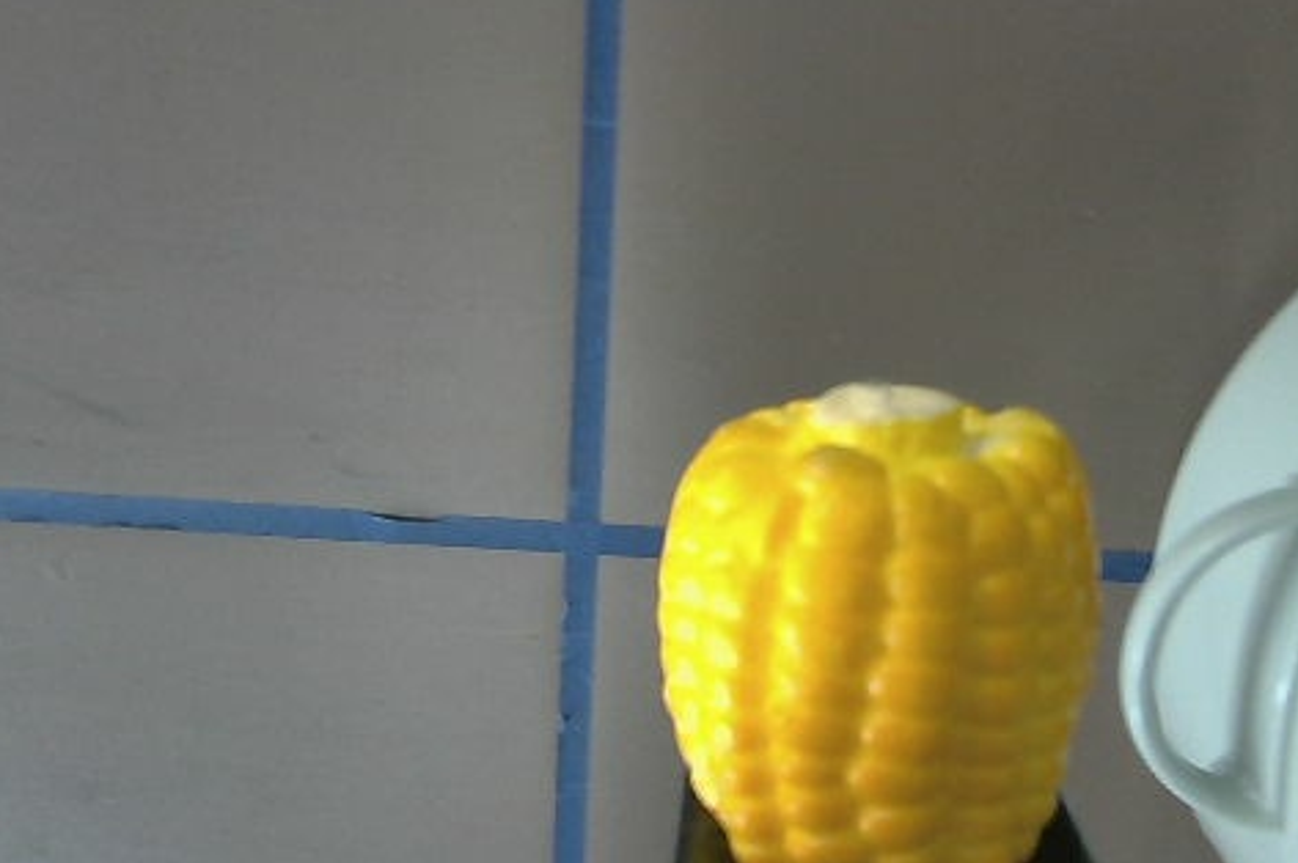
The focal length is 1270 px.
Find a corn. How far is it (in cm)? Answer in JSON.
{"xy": [884, 600], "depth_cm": 11.9}
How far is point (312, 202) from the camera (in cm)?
35.2
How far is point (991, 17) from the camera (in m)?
0.34
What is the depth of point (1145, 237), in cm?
34.9
